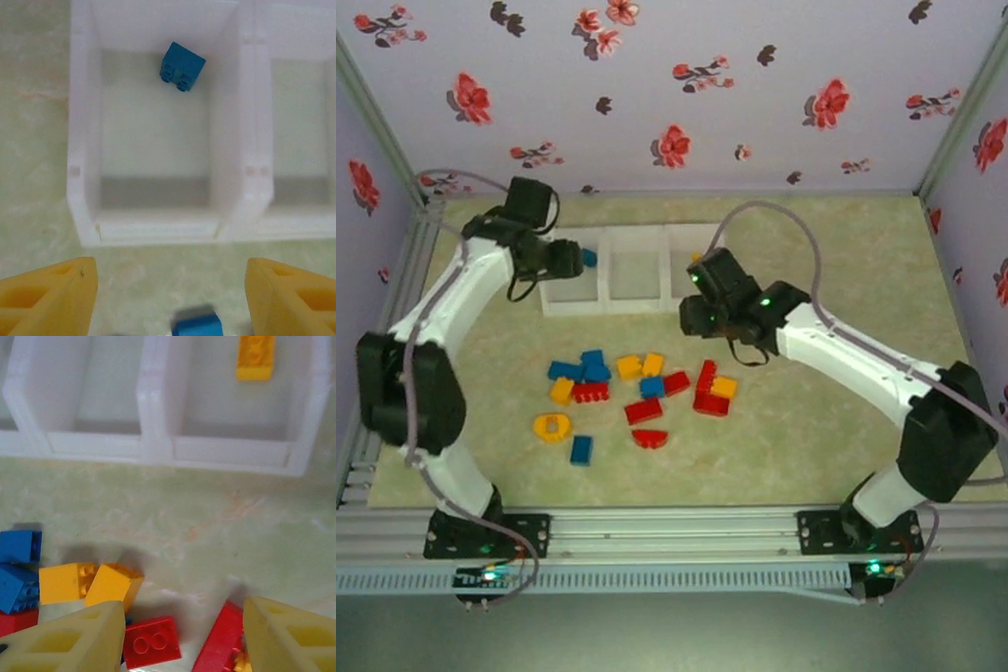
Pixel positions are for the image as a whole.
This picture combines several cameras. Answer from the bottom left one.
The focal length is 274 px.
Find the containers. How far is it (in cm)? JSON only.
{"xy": [155, 448], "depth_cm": 22.8}
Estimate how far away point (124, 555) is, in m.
0.26
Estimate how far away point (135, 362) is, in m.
0.29
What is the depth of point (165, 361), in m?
0.20
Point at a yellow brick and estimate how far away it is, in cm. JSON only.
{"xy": [255, 357], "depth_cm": 23.7}
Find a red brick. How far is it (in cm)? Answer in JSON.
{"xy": [219, 640], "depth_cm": 20.3}
